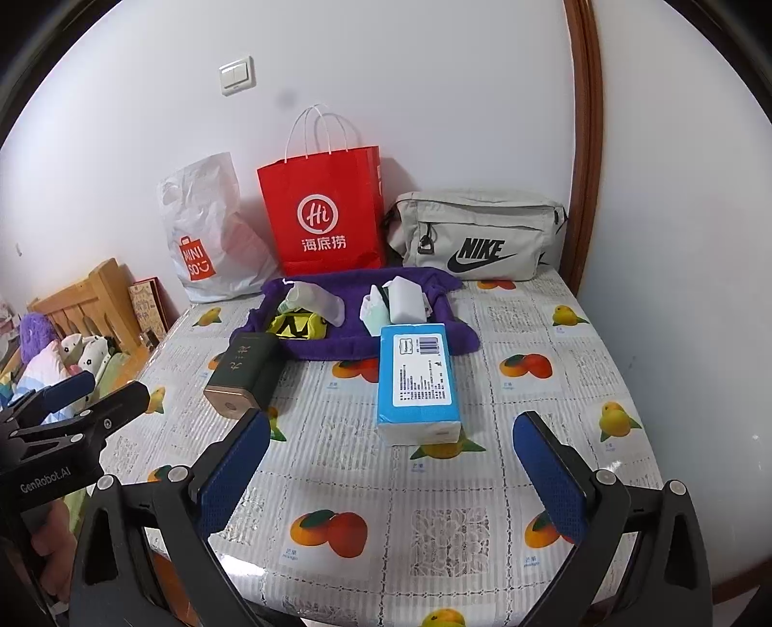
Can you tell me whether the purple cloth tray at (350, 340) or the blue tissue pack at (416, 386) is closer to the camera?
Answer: the blue tissue pack
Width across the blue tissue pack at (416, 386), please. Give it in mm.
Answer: 87 millimeters
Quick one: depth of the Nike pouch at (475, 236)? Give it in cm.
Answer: 54.5 centimeters
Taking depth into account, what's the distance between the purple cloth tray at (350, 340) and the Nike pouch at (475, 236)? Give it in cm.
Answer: 32.0 centimeters
